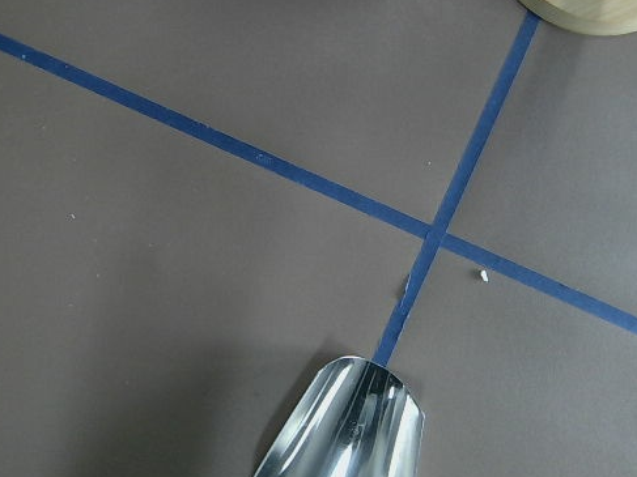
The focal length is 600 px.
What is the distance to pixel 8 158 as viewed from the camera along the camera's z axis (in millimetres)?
377

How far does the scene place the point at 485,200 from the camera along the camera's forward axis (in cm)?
39.4

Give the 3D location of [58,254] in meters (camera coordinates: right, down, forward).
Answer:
(-0.165, 0.010, 0.379)

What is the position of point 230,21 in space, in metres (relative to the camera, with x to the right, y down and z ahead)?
(-0.057, -0.141, 0.384)

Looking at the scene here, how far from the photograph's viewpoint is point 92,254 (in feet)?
1.247

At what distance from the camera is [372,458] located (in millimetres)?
371

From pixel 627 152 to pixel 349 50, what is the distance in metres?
0.193

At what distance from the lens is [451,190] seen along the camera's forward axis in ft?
1.288

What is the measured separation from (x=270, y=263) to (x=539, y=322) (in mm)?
177

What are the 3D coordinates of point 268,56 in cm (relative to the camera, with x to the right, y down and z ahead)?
(-3.2, -11.8, 38.5)

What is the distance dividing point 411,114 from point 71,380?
275 millimetres

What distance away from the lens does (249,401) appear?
38.6cm

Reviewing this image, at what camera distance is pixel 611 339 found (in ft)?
1.310

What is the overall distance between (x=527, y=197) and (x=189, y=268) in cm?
22.3

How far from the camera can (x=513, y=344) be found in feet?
1.298

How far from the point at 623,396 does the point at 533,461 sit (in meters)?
0.072

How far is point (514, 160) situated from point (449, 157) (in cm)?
4.3

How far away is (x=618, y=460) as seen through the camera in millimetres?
400
